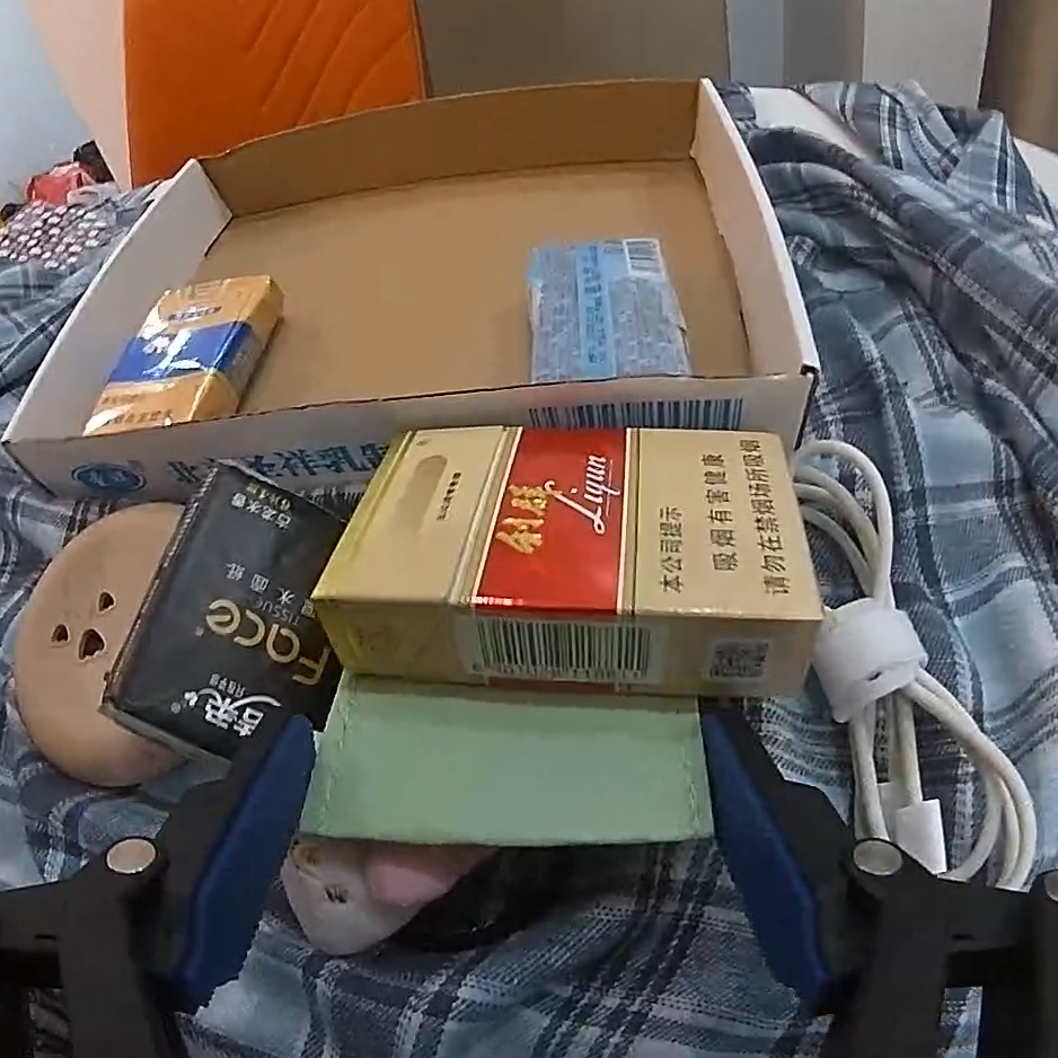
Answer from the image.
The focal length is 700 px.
Question: Shifting the green card @ column 413, row 760 which way, left or right in the camera view, would widen the horizontal gap between it and the red-gold pack @ column 614, row 556? Return JSON.
Answer: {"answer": "left"}

Question: On a slide of this picture viewed from its printed side, which way from the green card @ column 413, row 760 is the red-gold pack @ column 614, row 556, left or right? Return JSON.
Answer: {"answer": "right"}

Question: With image rows numbered from the top starting at zero, is the row number of the red-gold pack @ column 614, row 556 smaller than that of the green card @ column 413, row 760? Return JSON.
Answer: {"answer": "yes"}

